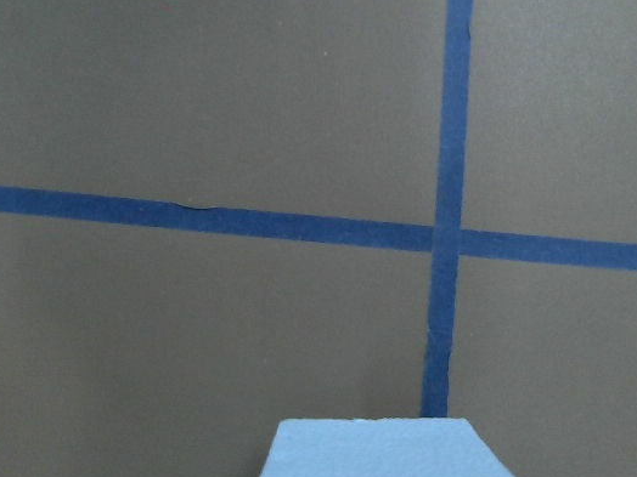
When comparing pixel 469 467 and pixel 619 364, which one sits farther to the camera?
pixel 619 364

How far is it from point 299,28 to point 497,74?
0.259 feet

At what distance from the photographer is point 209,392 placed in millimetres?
208

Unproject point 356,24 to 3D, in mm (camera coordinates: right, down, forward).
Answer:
(15, -84, 217)

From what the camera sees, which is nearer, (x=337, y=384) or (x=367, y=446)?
(x=367, y=446)

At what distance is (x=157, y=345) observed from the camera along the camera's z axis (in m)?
0.21

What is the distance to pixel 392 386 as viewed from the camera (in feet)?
0.67

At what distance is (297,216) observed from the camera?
0.21 m

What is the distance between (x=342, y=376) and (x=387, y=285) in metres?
0.04

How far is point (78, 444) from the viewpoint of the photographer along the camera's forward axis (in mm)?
209

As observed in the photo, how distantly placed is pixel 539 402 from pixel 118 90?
0.648ft

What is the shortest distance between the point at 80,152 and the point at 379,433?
0.15 meters

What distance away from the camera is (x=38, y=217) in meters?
0.22

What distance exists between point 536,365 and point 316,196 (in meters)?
0.10

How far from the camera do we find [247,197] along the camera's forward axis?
0.21m

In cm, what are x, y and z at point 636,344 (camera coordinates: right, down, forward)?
(11.6, 3.9, 20.2)

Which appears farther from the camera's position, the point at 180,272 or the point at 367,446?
the point at 180,272

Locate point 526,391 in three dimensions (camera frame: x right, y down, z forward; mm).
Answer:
(76, 56, 203)

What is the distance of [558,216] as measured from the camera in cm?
20.7

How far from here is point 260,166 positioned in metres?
0.21

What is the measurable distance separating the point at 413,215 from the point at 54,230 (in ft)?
0.45
